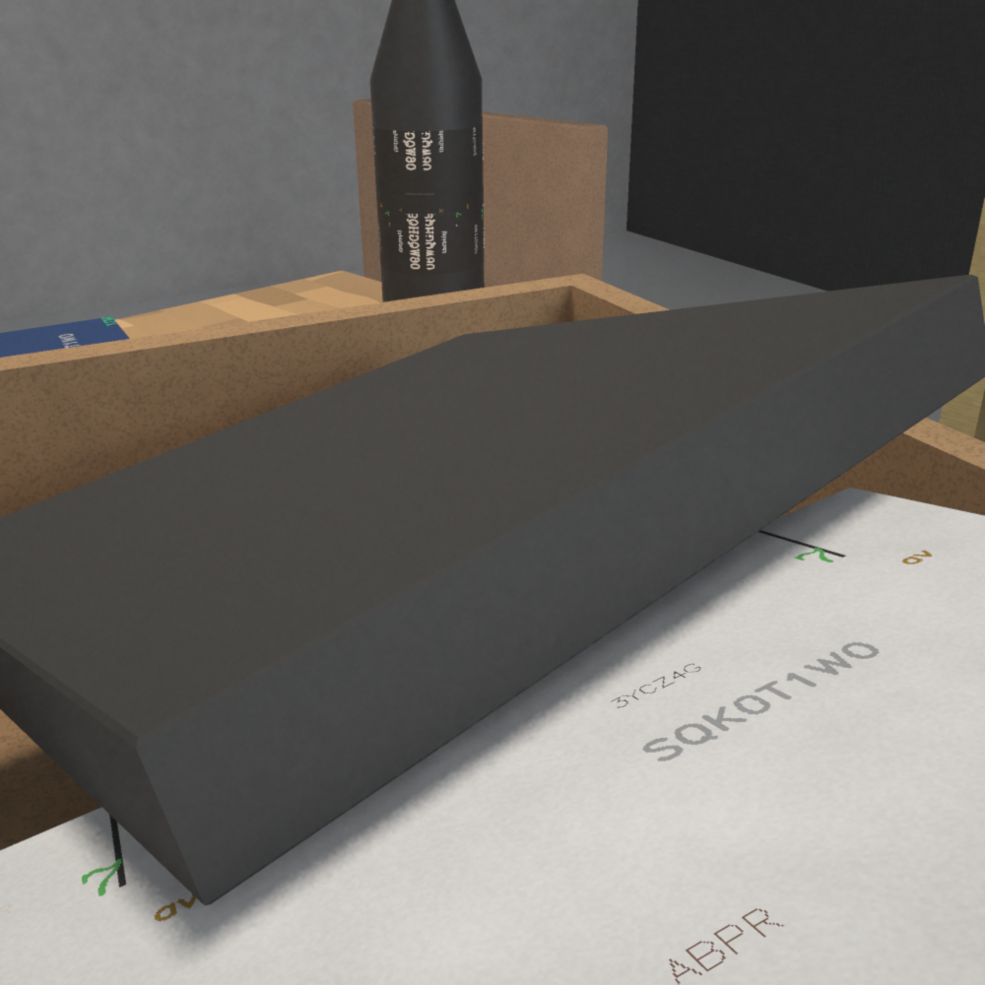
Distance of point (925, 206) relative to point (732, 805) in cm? 360.4
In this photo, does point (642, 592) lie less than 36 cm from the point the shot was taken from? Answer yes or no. yes
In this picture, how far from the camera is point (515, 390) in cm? 22.8
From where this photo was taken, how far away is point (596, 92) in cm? 431.4
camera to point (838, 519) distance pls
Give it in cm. 17.4
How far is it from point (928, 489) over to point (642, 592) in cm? 14.8
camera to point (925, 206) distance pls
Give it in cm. 329.4
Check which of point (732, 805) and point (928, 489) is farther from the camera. point (928, 489)
